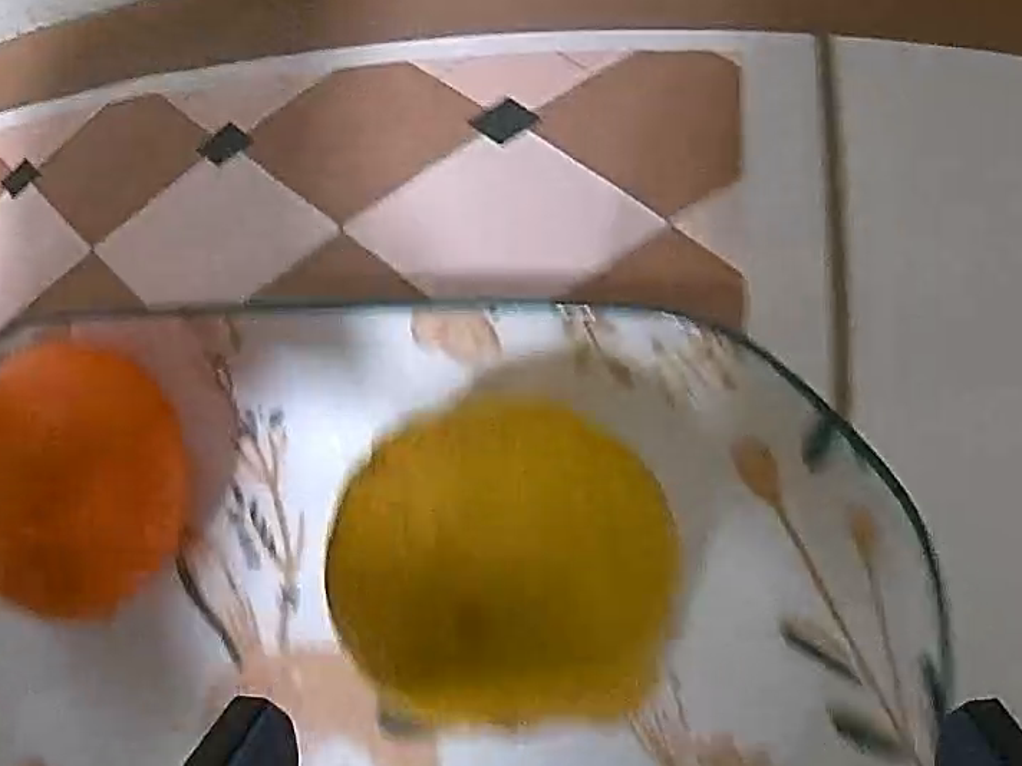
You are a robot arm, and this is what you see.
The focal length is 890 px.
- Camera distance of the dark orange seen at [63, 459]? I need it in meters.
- About 0.153 meters.
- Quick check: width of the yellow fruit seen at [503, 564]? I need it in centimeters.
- Close to 5.8 centimeters.
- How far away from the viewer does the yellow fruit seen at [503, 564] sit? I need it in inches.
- The camera is 5.1 inches from the yellow fruit seen at [503, 564].
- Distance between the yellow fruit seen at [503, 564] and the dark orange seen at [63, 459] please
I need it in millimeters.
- Around 97 millimeters, point to point.
